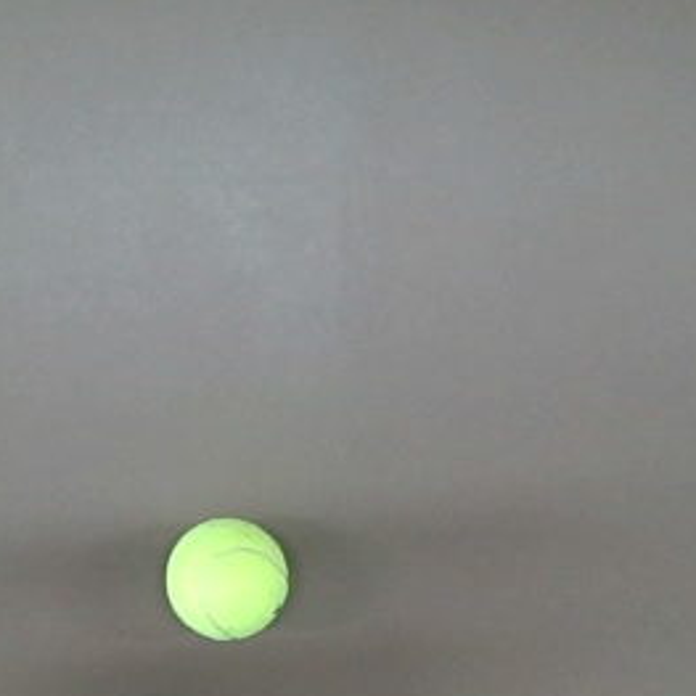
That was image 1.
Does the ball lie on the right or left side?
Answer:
left
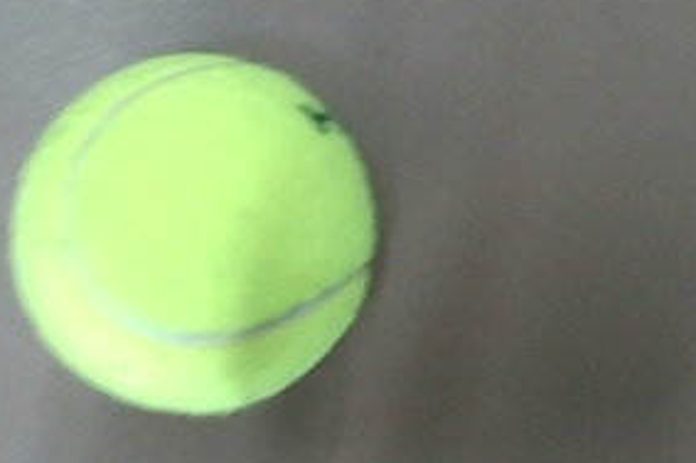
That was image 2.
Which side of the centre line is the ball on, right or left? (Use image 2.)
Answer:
left
